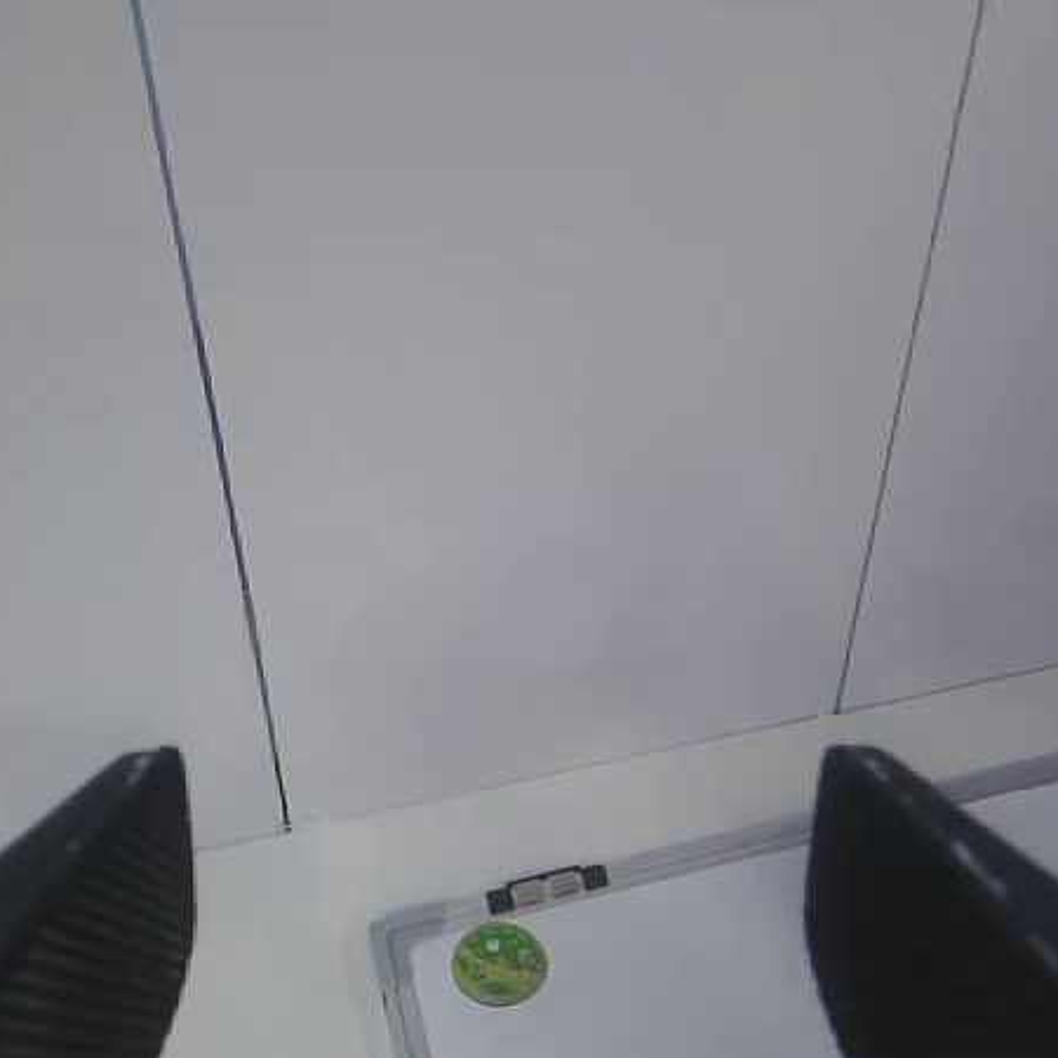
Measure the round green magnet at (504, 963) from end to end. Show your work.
Physical span ~ 5.4 cm
Opposite edges: (452, 963), (546, 963)
Span in the image = 546 - 452 = 94 px
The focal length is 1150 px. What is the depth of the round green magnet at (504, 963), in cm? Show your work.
Distance = focal length * physical span / span in the image = 1150 * 5.4 / 94 = 66.1 cm
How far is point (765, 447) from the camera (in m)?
0.688
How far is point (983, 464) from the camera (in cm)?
74.1
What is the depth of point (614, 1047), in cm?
62.0
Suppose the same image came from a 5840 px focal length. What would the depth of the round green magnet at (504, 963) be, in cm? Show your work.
Distance = focal length * physical span / span in the image = 5840 * 5.4 / 94 = 335.5 cm
